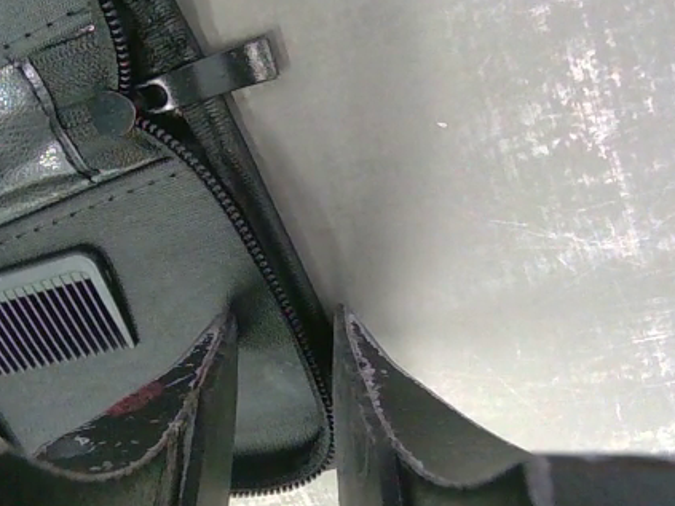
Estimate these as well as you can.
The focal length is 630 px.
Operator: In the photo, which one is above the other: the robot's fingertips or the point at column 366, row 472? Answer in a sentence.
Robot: The robot's fingertips appear above the point at column 366, row 472 in the photo.
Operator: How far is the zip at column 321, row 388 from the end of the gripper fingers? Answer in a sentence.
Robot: From the fingertips, the distance to the zip at column 321, row 388 comes to 0.018 meters.
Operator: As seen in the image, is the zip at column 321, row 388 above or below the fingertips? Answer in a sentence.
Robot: The zip at column 321, row 388 appears below the fingertips in the image.
